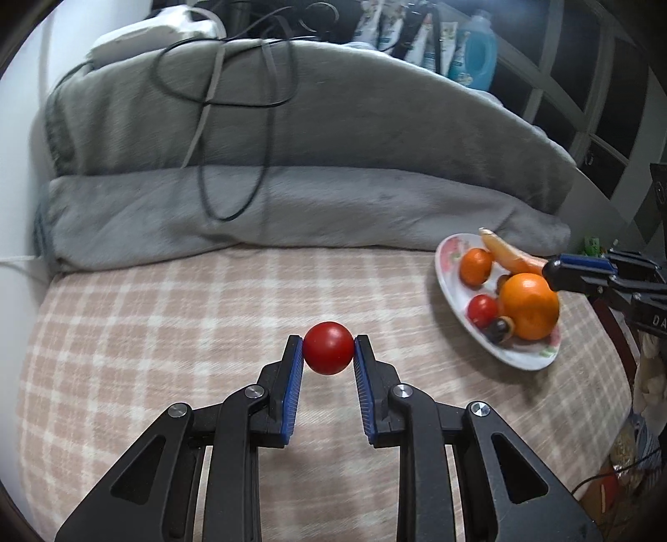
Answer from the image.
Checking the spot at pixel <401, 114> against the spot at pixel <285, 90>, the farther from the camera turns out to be the spot at pixel <401, 114>.
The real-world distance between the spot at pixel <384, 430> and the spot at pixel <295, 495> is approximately 0.104 meters.
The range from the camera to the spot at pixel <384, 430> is 0.069 meters.
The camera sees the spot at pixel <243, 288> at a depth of 0.215 meters.
